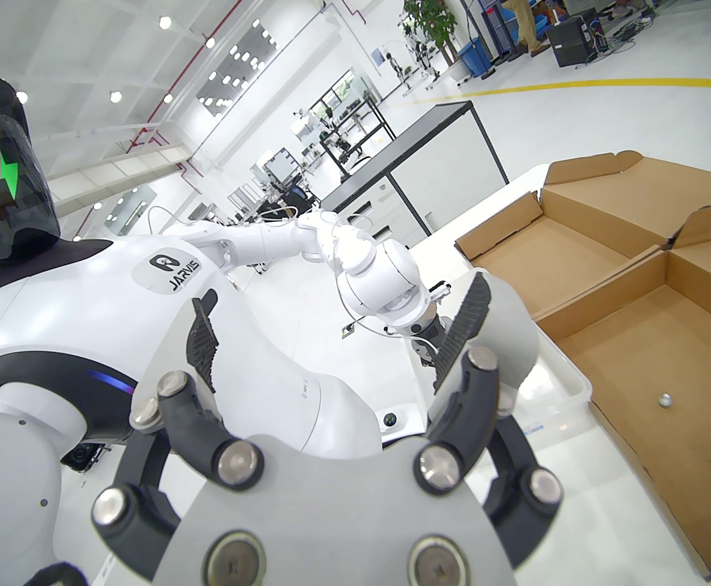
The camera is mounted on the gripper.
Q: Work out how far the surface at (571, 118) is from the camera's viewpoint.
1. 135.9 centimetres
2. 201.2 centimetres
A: 2. 201.2 centimetres
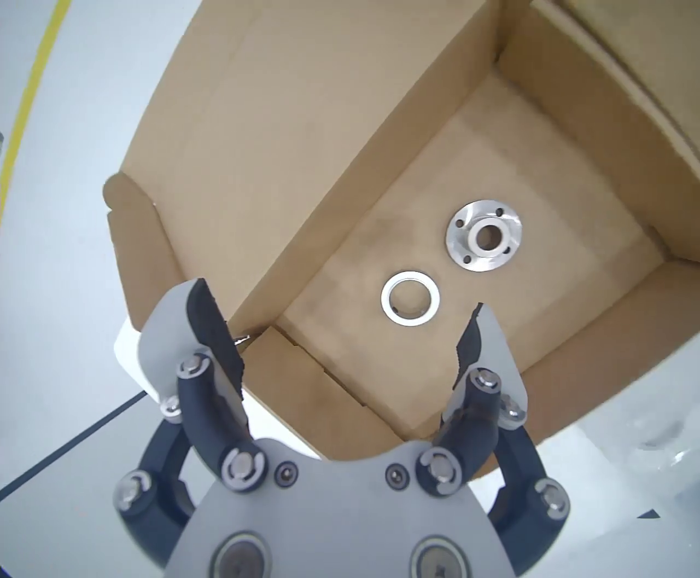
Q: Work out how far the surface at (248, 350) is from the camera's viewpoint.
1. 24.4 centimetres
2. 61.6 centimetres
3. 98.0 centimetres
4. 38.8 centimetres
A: 1. 24.4 centimetres
